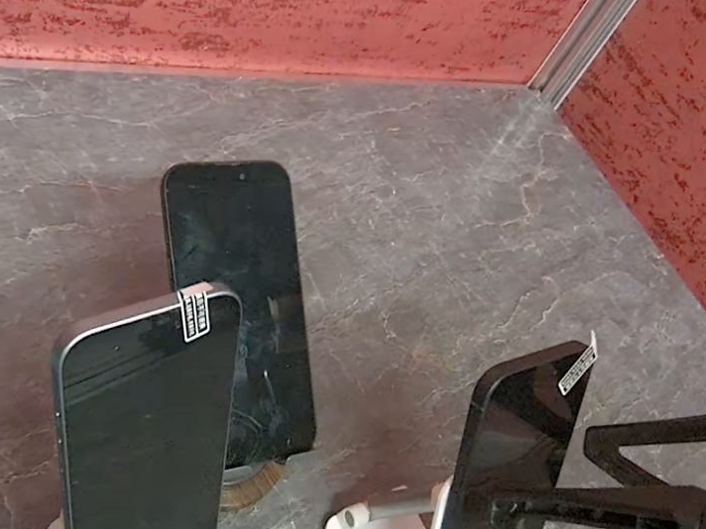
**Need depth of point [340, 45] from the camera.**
Approx. 0.708 m

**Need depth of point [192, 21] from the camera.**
Approx. 0.606 m

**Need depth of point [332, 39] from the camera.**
Approx. 0.696 m

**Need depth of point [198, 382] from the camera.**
Approx. 0.246 m

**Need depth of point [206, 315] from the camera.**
Approx. 0.234 m

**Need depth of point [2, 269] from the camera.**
Approx. 0.403 m

